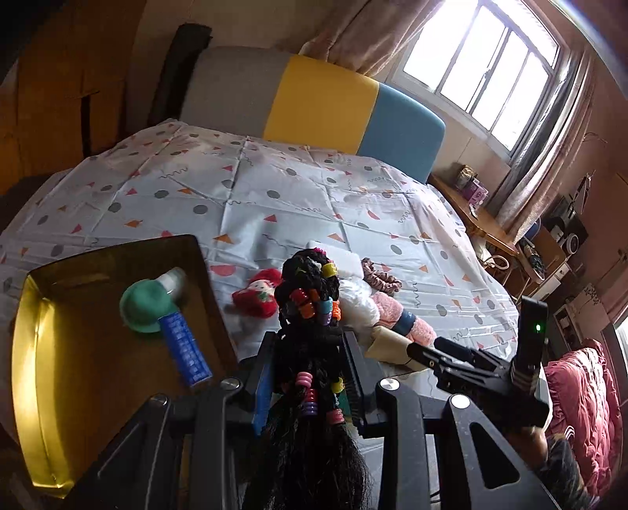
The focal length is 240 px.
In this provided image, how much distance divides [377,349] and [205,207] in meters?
0.370

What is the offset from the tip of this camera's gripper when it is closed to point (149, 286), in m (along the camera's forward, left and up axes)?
(0.097, 0.178, 0.021)

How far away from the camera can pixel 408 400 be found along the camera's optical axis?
6.4cm

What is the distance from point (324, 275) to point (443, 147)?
1468mm

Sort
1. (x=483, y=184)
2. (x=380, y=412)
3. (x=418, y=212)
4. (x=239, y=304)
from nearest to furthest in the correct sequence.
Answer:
(x=380, y=412), (x=239, y=304), (x=418, y=212), (x=483, y=184)

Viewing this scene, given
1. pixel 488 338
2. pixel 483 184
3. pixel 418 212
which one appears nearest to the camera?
pixel 488 338

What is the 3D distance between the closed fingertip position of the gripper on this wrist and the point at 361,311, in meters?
0.178

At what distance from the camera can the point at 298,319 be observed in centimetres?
11.5

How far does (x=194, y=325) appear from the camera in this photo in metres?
0.257

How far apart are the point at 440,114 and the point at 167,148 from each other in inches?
52.61

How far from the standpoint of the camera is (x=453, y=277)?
1.754 feet

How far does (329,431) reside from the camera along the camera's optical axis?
0.245 ft

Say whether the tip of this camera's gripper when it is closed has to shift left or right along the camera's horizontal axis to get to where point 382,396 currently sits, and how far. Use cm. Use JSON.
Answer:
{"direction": "right", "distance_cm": 2.4}

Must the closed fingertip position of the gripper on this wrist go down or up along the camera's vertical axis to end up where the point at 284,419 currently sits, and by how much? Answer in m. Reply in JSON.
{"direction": "down", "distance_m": 0.021}

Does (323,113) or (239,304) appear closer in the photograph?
(239,304)

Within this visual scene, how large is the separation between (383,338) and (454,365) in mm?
119

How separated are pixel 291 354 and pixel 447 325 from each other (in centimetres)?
42.1

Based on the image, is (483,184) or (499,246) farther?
(483,184)

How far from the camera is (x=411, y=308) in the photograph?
0.408 m

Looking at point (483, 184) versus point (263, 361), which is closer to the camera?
point (263, 361)

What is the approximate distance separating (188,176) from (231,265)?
268mm

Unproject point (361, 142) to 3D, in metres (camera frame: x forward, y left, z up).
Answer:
(0.855, -0.211, 0.529)

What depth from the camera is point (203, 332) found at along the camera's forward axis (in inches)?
10.09

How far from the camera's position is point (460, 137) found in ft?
3.489

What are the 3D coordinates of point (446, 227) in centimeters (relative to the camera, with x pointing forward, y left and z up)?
(62.8, -41.2, 13.9)

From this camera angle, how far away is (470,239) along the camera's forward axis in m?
1.015

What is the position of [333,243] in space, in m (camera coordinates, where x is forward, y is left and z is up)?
(0.448, -0.046, 0.057)
